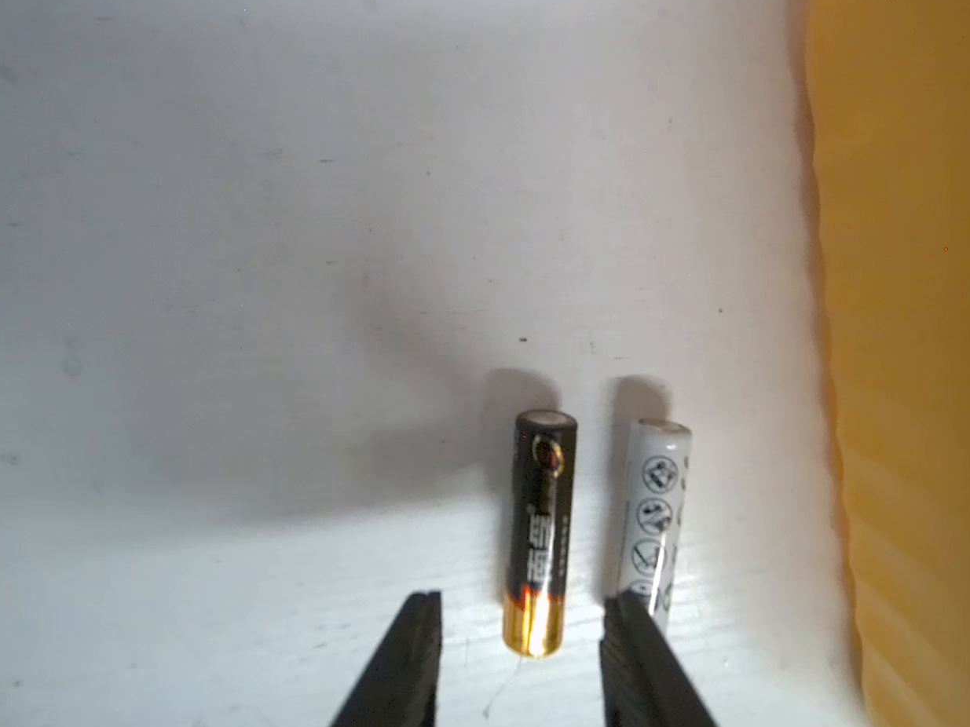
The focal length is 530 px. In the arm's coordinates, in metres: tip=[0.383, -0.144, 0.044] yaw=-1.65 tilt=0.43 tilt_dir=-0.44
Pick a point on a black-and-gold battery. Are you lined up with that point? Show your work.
Black-and-gold battery: at (537, 547)
Spot straight below the gripper: (511, 553)
Error right in the picture ≈ 0.006 m
Error up in the picture ≈ 0.002 m
Picture right, in the arm's axes = (cos(yaw), sin(yaw)) = (cos(-1.65), sin(-1.65)) = (-0.079, -0.997)
Picture up, in the arm's axes = (-sin(yaw), cos(yaw)) = (0.997, -0.079)
Move = error right · picture right + error up · picture up = 0.006 · (-0.079, -0.997) + 0.002 · (0.997, -0.079) = (0.002, -0.006) m
Goal = tip + move = (0.383, -0.144) + (0.002, -0.006) = (0.385, -0.150) m
Length of the move = √(0.002² + (-0.006)²) = 0.006 m
Lined up (within 0.02 m)? 0.006 < 0.02, so yes
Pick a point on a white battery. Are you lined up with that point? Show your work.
White battery: at (656, 505)
Spot straight below the gripper: (511, 553)
Error right in the picture ≈ 0.032 m
Error up in the picture ≈ 0.010 m
Picture right, in the arm's axes = (cos(yaw), sin(yaw)) = (cos(-1.65), sin(-1.65)) = (-0.079, -0.997)
Picture up, in the arm's axes = (-sin(yaw), cos(yaw)) = (0.997, -0.079)
Move = error right · picture right + error up · picture up = 0.032 · (-0.079, -0.997) + 0.010 · (0.997, -0.079) = (0.007, -0.033) m
Goal = tip + move = (0.383, -0.144) + (0.007, -0.033) = (0.390, -0.177) m
Length of the move = √(0.007² + (-0.033)²) = 0.034 m
Lined up (within 0.02 m)? 0.034 ≥ 0.02, so no
